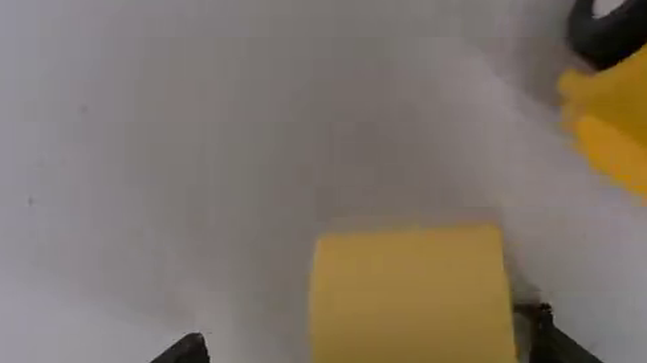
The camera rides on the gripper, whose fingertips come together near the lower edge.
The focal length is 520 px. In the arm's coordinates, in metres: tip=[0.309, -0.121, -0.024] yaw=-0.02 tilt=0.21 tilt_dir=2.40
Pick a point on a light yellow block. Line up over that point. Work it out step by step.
Light yellow block: pixel (411, 304)
Spot straight below the gripper: (369, 357)
Gap right in the picture ~ 0.009 m
Gap up in the picture ~ 0.021 m
Picture right, in the arm's axes = (cos(yaw), sin(yaw)) = (cos(-0.02), sin(-0.02)) = (1.000, -0.020)
Picture up, in the arm's axes = (-sin(yaw), cos(yaw)) = (0.020, 1.000)
Move = gap right * picture right + gap up * picture up = 0.009 * (1.000, -0.020) + 0.021 * (0.020, 1.000) = (0.009, 0.021) m
Goal = tip + move = (0.309, -0.121) + (0.009, 0.021) = (0.318, -0.100) m
Length of the move = sqrt(0.009**2 + 0.021**2) = 0.023 m
Lined up to begin with (within 0.02 m)? 0.023 >= 0.02, so no
